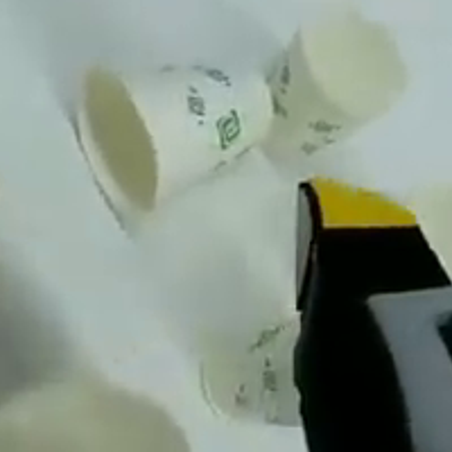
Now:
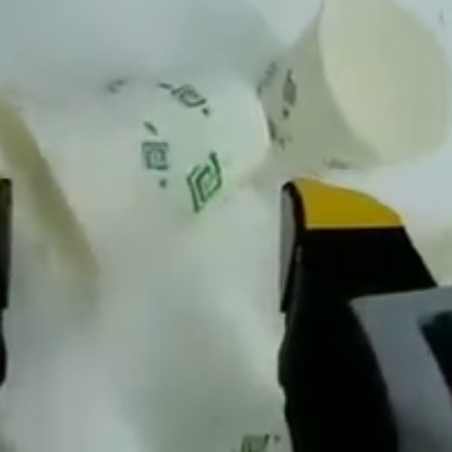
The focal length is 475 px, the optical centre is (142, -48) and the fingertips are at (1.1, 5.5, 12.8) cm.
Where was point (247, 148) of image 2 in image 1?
[257, 115]
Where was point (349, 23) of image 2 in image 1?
[323, 30]
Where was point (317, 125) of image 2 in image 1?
[305, 98]
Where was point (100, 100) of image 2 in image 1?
[157, 76]
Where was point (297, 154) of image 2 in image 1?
[294, 122]
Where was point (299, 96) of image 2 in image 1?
[291, 79]
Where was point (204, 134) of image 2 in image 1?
[227, 99]
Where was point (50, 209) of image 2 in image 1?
[117, 152]
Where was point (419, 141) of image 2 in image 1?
[379, 104]
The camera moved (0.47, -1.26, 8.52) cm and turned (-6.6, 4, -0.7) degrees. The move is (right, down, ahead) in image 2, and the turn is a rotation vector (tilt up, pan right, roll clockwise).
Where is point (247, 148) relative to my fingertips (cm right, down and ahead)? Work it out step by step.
Match in image 1: (257, 115)
Lens distortion: significant, but it mostly cancels in the depth
With the camera's turn undone = (257, 115) rotated by (6.6, -4, 0.7) degrees = (218, 55)
Disparity in y = 55 - 148 = -93 px
Pixels from centre = 55 - (-48) = 103 px
Depth = (focal length · move down - pixels from centre · move ahead) / disparity = (475 · (-1.26) - 103 · 8.52) / (-93) = (-598.5 - 877.56) / (-93) = -1476.06 / (-93) = 15.9 cm
Right of the camera ≈ 3.8 cm
Down from the camera ≈ 7.1 cm
Offset = (right, down, depth) - fingertips = (3.8, 7.1, 15.9) - (1.1, 5.5, 12.8) = (2.7, 1.6, 3.1) cm
Between the fingers? no
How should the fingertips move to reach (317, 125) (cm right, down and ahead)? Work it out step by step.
Match in image 1: (305, 98)
Lens distortion: significant, but it mostly cancels in the depth
With the camera's turn undone = (305, 98) rotated by (6.6, -4, 0.7) degrees = (263, 39)
Disparity in y = 39 - 125 = -86 px
Pixels from centre = 39 - (-48) = 87 px
Depth = (focal length · move down - pixels from centre · move ahead) / disparity = (475 · (-1.26) - 87 · 8.52) / (-86) = (-598.5 - 741.24) / (-86) = -1339.74 / (-86) = 15.6 cm
Right of the camera ≈ 6.3 cm
Down from the camera ≈ 6.3 cm
Offset = (right, down, depth) - fingertips = (6.3, 6.3, 15.6) - (1.1, 5.5, 12.8) = (5.2, 0.8, 2.8) cm
Between the fingers? no
